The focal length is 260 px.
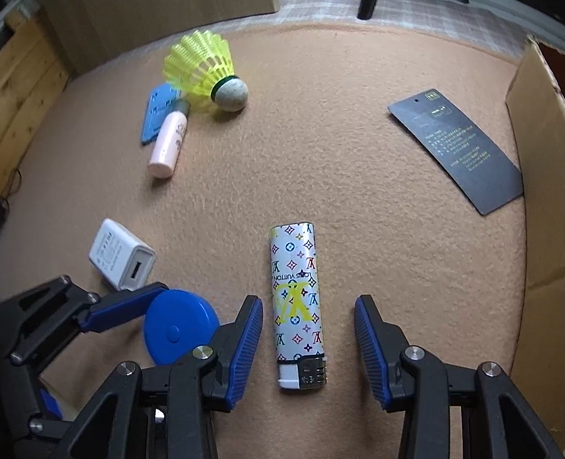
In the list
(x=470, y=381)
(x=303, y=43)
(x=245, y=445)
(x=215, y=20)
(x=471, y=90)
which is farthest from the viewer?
(x=215, y=20)

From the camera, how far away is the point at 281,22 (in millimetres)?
241

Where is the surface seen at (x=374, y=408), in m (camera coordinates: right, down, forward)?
(0.044, 0.089, 0.104)

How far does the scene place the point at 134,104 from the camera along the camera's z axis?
25.2cm

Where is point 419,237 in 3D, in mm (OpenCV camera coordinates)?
(71, 4, 126)

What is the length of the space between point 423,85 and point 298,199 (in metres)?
0.132

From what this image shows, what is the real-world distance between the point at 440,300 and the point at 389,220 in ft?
0.166

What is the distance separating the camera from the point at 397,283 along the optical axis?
0.400 ft

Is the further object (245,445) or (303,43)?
(303,43)

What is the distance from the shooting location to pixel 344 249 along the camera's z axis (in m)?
0.135

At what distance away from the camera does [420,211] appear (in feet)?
0.428

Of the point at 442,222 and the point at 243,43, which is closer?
the point at 442,222

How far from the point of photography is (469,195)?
0.124 m

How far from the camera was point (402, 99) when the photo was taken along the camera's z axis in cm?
15.8

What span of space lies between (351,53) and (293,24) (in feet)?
0.316

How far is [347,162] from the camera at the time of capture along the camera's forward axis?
0.498 feet

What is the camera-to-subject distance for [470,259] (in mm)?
114

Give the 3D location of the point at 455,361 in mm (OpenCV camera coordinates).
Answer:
(85, 66, 100)

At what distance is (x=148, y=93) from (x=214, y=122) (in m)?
0.140

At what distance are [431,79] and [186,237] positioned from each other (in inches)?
8.41

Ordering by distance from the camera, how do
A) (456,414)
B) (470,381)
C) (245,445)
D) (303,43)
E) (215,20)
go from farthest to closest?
1. (215,20)
2. (303,43)
3. (245,445)
4. (456,414)
5. (470,381)

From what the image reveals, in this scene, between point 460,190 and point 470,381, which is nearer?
point 470,381

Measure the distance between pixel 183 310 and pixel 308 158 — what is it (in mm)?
115
